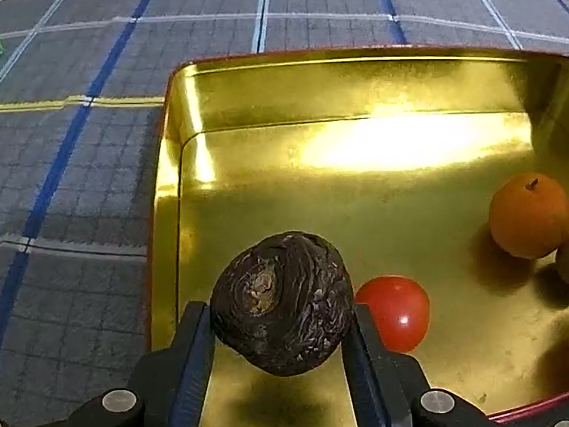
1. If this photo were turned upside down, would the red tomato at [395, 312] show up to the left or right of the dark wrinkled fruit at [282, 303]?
left
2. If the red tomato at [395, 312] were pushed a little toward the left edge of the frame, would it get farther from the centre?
no
